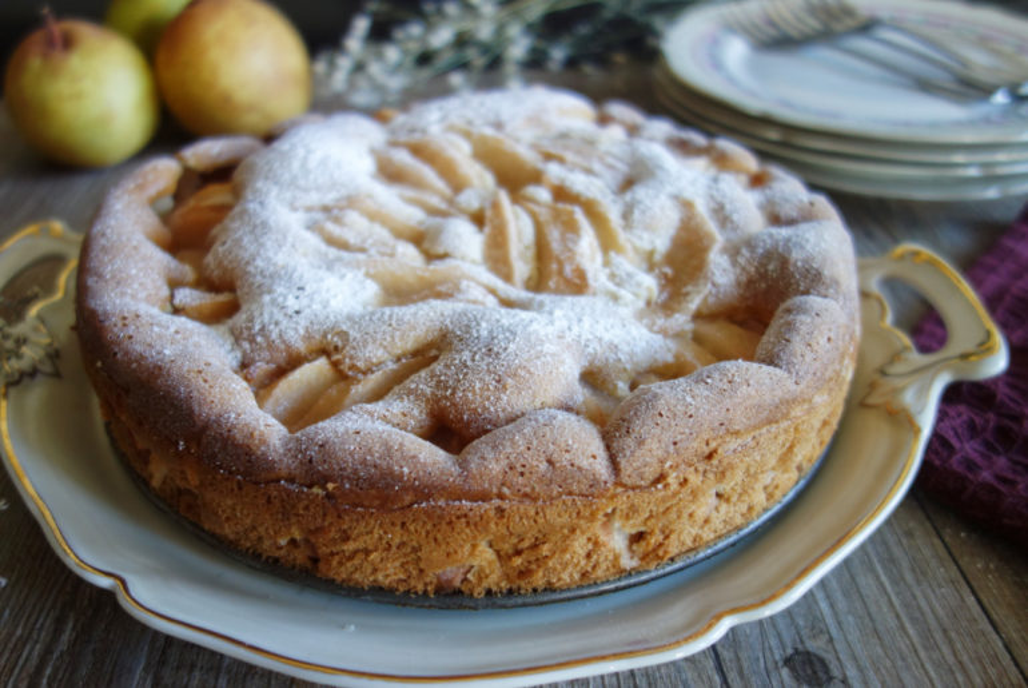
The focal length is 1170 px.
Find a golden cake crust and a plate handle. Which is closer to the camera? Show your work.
Golden cake crust: at (471, 339), depth ≈ 36.1 cm
Plate handle: at (957, 318), depth ≈ 42.1 cm
Depths: 36.1 < 42.1
Answer: golden cake crust
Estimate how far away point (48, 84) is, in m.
0.581
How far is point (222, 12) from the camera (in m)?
0.601
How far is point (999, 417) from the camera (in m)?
0.425
